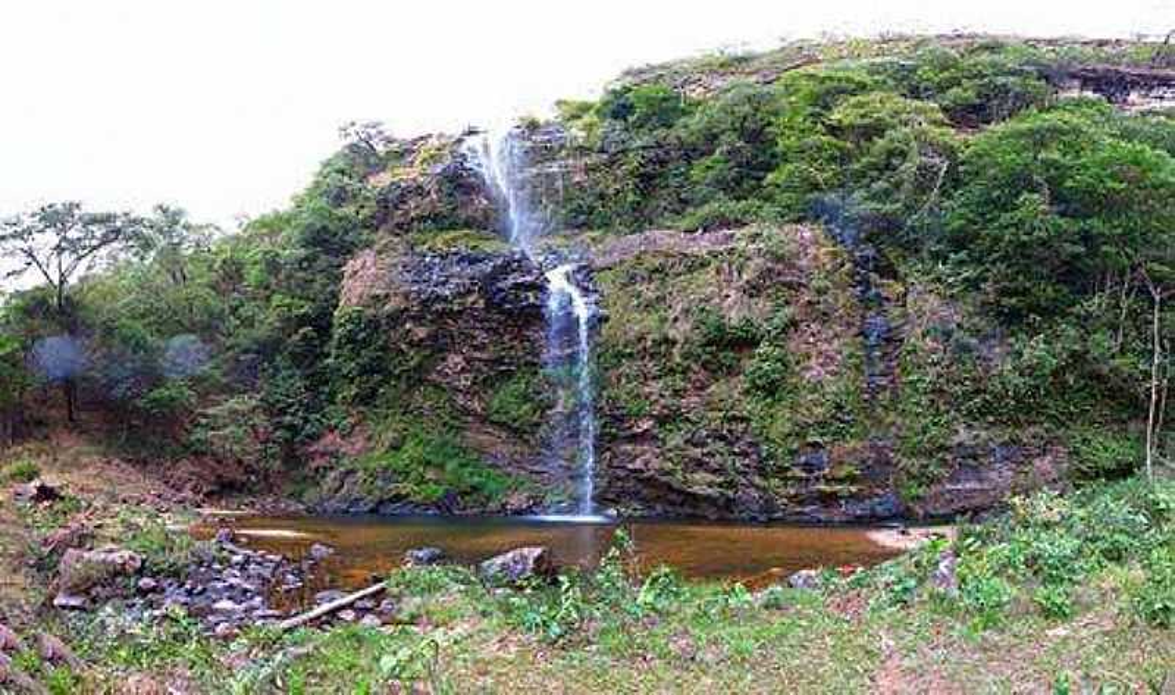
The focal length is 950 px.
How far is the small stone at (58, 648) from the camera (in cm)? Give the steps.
Endpoints: (38, 633), (77, 667)
True size ≈ 39.9 cm
Size in pixels = √((77 − 38)² + (667 − 633)²) = 52 px
Distance from the camera = focal length × true size ÷ size in pixels = 950 × 39.9 ÷ 52 = 728.9 cm
